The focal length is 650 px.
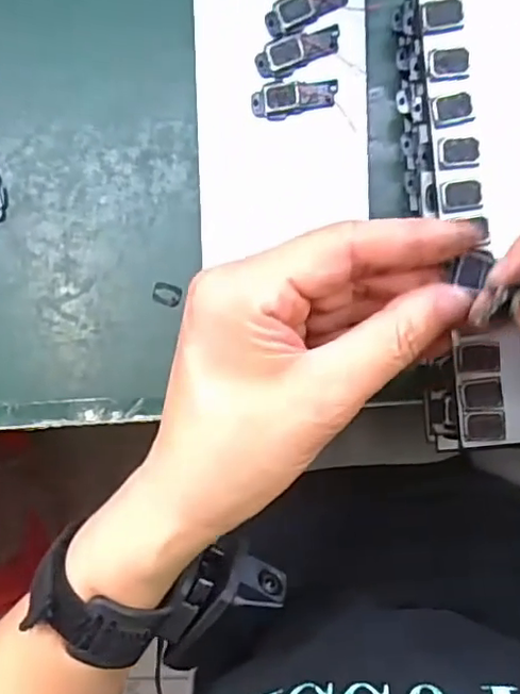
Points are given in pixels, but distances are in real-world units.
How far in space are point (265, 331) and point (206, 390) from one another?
0.03 metres

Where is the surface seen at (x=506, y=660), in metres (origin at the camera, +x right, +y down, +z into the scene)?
(0.094, 0.119, 0.244)

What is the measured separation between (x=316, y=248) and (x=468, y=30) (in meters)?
0.14

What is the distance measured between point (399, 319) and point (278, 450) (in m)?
0.06

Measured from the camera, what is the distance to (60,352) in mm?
332

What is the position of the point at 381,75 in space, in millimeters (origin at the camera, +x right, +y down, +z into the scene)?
(57, -127, 320)

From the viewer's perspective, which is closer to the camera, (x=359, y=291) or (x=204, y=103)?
(x=359, y=291)

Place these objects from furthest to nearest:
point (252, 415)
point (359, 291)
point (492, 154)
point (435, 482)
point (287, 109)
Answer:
point (435, 482) → point (287, 109) → point (492, 154) → point (359, 291) → point (252, 415)

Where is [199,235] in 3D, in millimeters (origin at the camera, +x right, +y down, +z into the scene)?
(-30, -55, 326)

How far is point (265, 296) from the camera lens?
203mm

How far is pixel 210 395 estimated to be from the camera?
0.21 metres

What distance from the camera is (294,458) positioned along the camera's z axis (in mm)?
213

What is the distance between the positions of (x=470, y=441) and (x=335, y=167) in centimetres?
14.2

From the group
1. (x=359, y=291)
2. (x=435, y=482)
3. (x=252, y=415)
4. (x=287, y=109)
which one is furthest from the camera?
(x=435, y=482)

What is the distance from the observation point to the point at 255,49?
31.9 cm

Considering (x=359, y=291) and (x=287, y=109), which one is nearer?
(x=359, y=291)

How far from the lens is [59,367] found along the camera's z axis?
33.2 cm

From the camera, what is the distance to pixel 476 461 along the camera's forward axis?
46.4 cm

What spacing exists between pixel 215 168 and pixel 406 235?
140 millimetres

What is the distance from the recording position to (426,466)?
0.45m

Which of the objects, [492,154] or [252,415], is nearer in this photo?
[252,415]

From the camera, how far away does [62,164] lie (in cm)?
33.6

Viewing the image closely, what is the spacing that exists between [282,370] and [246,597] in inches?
4.31
